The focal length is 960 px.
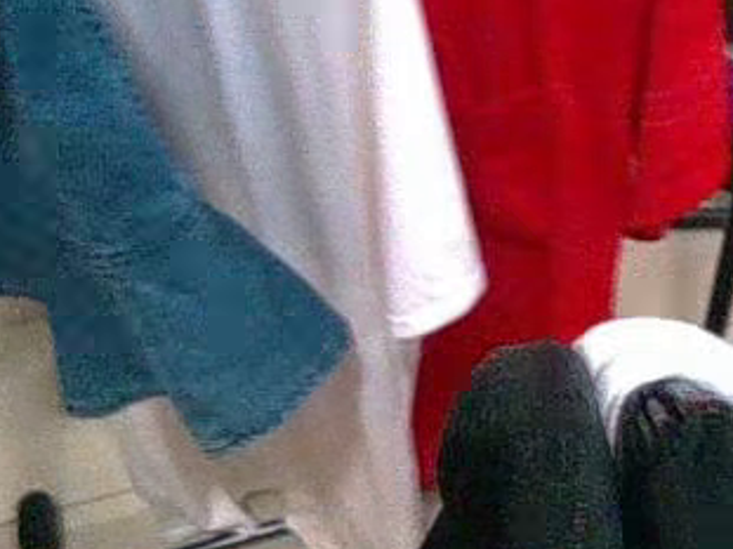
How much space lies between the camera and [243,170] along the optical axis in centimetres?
54.6

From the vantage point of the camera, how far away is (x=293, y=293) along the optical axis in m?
0.52

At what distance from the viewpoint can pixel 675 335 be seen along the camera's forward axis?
0.10 meters

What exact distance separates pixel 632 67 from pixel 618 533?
450 millimetres

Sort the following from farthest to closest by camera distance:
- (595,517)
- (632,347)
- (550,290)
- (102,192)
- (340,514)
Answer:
(340,514) > (550,290) > (102,192) > (632,347) > (595,517)

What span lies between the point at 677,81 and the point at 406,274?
0.564ft

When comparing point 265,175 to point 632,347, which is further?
point 265,175

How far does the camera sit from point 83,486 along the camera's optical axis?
112.6 centimetres

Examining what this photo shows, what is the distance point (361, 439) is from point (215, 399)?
7.49 inches

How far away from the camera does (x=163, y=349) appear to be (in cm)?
49.3

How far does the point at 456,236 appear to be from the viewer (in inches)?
20.16

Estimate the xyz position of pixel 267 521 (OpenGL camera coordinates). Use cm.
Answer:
(-10.8, -27.6, -107.5)

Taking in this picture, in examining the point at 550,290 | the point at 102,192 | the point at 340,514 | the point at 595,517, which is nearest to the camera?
the point at 595,517

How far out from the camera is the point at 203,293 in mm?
489

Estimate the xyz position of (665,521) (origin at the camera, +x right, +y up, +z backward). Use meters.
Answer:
(0.022, -0.018, -0.066)

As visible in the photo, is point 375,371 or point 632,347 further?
point 375,371

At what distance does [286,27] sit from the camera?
46.8 centimetres

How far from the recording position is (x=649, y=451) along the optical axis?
75mm

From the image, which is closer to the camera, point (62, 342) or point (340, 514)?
point (62, 342)

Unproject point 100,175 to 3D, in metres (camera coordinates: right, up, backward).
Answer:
(-0.113, 0.042, -0.434)

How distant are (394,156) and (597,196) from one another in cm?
13.8
